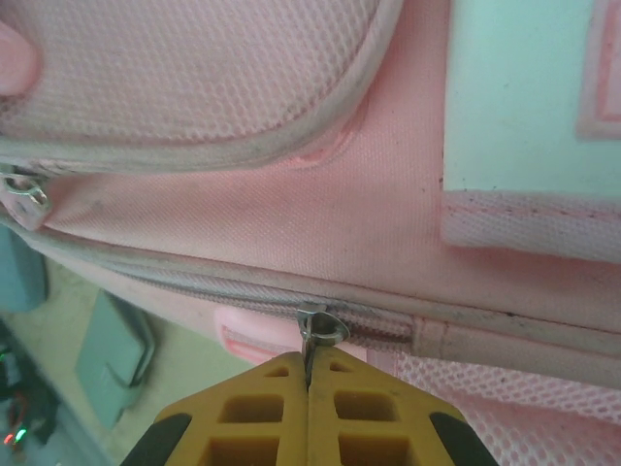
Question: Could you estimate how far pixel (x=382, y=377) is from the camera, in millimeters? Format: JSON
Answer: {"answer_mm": 76}

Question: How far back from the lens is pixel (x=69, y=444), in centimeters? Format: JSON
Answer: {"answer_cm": 40.4}

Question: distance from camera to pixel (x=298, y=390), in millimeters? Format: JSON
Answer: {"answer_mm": 71}

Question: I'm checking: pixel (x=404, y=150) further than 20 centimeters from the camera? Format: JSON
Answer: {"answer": false}

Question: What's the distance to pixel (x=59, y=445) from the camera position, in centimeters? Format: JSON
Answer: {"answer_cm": 41.7}

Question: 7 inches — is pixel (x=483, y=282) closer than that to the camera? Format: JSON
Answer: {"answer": true}

